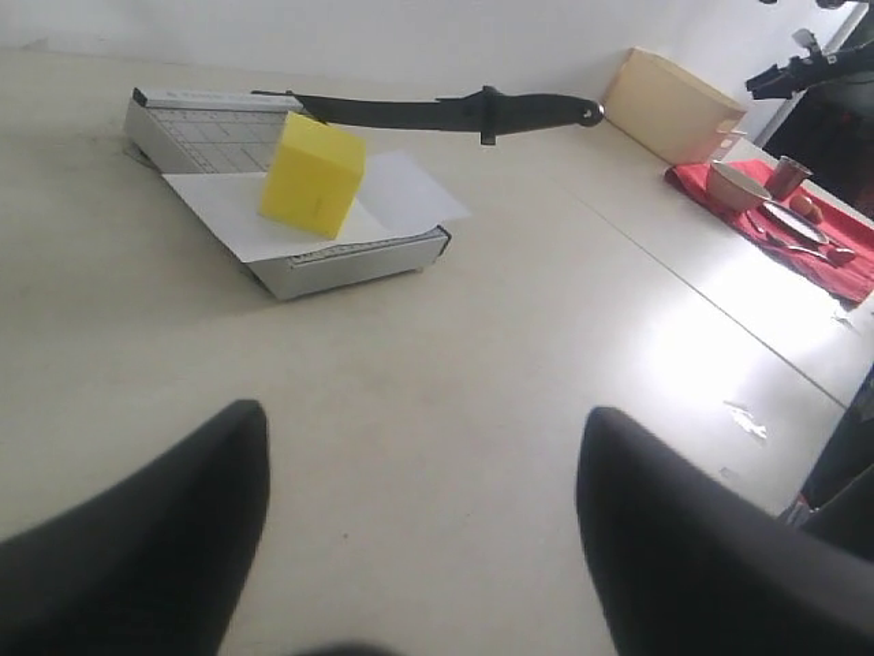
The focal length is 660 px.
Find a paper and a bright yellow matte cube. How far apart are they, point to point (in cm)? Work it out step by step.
Paper: pixel (402, 201), depth ≈ 58.0 cm
Bright yellow matte cube: pixel (317, 170), depth ≈ 46.1 cm
Offset across the image ≈ 5.5 cm
Depth offset = 58.0 - 46.1 = 11.9 cm
Straight-line distance = √(offset across the image² + depth offset²) = √(5.5² + 11.9²) = 13.1 cm
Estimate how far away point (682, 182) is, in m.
1.202
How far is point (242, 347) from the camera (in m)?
0.423
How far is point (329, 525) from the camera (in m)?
0.351
